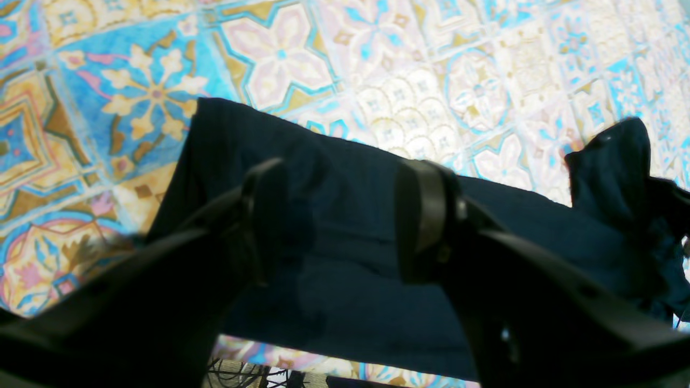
So which is further, the spot at pixel (283,60) or the spot at pixel (425,263)? That would be the spot at pixel (283,60).
Where in the image do you see the patterned counter, and how far from the camera (in centimetres)? (377,65), 25.6 cm
Which lies at the greater depth: the spot at pixel (420,238) or the spot at pixel (153,168)? It's the spot at pixel (153,168).
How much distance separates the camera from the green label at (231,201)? I don't see any green label in this image.
Where in the image can you see the shirt? (345,269)
